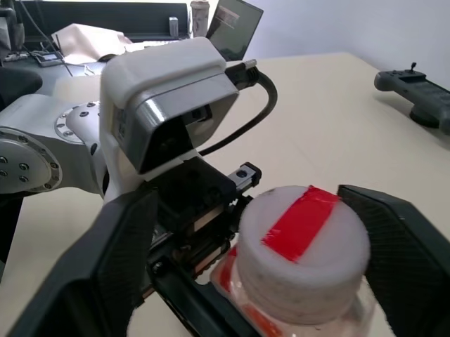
> Range to the white cap at (310, 291) in mm?
73
> How wide is the red label strip at (291, 235) where the fingers would close on it in mm?
11
> I'd like the distance from the camera to the red label strip at (291, 235). Give it in mm.
83
